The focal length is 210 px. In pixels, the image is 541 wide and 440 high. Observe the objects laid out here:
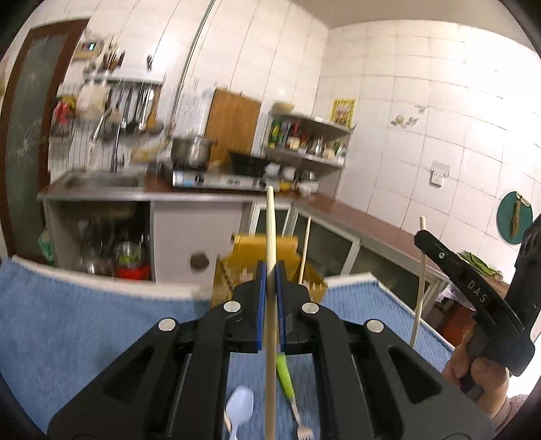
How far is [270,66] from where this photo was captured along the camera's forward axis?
4.949 ft

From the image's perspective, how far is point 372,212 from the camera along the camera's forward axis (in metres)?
1.540

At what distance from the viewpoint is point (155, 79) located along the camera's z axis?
985mm

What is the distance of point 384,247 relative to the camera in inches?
36.06

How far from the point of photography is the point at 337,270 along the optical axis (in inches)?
45.56

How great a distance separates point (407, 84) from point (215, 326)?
192.4 cm

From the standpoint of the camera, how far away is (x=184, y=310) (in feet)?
1.044

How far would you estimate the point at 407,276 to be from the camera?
0.836 m

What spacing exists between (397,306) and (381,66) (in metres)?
1.902

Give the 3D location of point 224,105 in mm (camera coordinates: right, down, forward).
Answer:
(-354, -841, 1407)

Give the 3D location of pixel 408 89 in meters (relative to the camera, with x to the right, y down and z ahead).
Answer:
(1.104, -1.014, 1.168)

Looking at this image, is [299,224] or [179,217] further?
[299,224]

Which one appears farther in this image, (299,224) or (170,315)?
(299,224)

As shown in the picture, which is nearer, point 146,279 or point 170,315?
point 170,315

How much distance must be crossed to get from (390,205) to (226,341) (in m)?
1.648

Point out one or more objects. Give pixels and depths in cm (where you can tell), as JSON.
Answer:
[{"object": "yellow utensil holder", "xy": [237, 271], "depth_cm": 30.0}, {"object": "blue towel", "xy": [85, 315]}, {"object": "sink", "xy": [101, 181], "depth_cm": 83.4}, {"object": "green-handled fork", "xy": [287, 379], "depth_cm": 22.6}, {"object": "white plastic spoon", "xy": [239, 411]}, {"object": "pale chopstick", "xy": [271, 230], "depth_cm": 13.7}]

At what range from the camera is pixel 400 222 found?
1.353 meters

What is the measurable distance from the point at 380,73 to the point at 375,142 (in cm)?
67.3
